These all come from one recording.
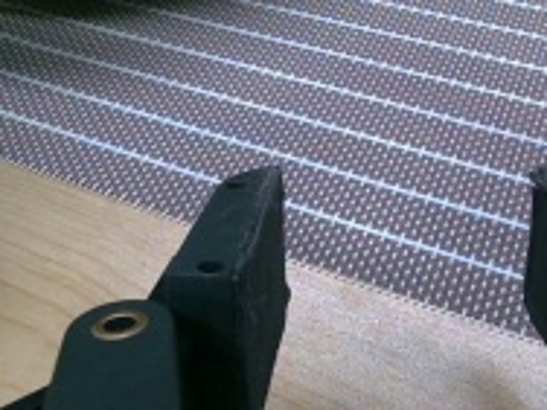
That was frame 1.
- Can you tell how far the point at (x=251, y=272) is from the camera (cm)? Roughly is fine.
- 8 centimeters or so.
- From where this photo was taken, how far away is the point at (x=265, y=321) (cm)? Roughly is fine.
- Somewhere near 9 centimeters.
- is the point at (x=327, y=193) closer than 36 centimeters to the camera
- Yes.
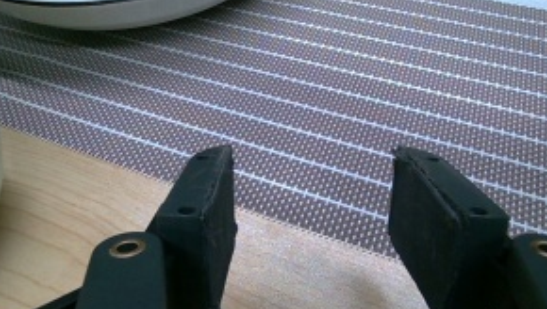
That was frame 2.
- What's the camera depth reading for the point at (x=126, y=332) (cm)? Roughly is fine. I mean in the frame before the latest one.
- Roughly 7 centimeters.
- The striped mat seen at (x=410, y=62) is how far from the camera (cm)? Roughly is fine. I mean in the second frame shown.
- Looks like 18 centimeters.
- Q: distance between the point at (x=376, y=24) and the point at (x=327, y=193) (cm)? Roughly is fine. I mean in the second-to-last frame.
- About 6 centimeters, straight-line.
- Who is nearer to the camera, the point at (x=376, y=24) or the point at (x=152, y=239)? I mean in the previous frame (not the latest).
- The point at (x=152, y=239) sits closer.
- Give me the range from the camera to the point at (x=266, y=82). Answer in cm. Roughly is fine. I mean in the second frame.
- 17 centimeters or so.
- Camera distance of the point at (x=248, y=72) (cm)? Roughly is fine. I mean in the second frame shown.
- Somewhere near 18 centimeters.
